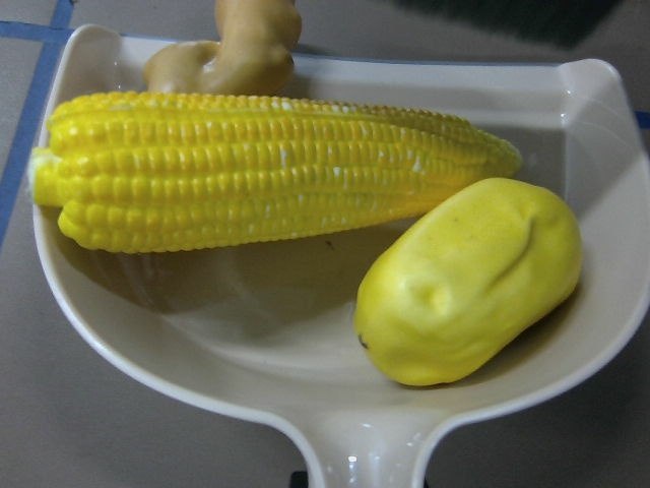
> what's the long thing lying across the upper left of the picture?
It's an ear of corn, probably a fake one.
> distance from camera to the surface at (x=335, y=161) in cm? A rough figure will do.
~16 centimetres
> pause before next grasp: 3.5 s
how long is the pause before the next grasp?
3.5 s
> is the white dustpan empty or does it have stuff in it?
has stuff in it
> how far away is the surface at (x=81, y=314) from the camera in this shot
Measure in cm. A rough figure will do.
~15 centimetres
> Which lies at a shorter distance from the camera: the surface at (x=352, y=125) or the surface at (x=100, y=406)?
the surface at (x=352, y=125)
> Depth comparison between the corn at (x=264, y=168) and the surface at (x=190, y=351): which is farther?
the surface at (x=190, y=351)
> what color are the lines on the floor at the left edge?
blue
